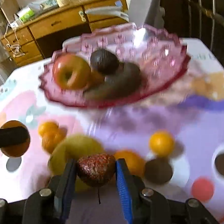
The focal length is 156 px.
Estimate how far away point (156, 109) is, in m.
0.237
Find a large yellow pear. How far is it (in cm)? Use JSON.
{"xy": [69, 150], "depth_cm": 17.2}
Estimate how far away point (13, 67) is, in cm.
139.7
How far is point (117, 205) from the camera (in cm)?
16.9
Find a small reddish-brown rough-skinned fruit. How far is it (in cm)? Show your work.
Pixel: (96, 169)
Endpoints: (94, 154), (99, 187)
Apparent size = √((99 - 94)² + (187 - 154)²) = 33 px
Actual size ≈ 2.5 cm
Distance = focal length × actual size / apparent size = 156 × 2.5 / 33 = 11.8 cm
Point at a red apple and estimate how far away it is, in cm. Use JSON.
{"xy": [70, 71], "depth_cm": 23.6}
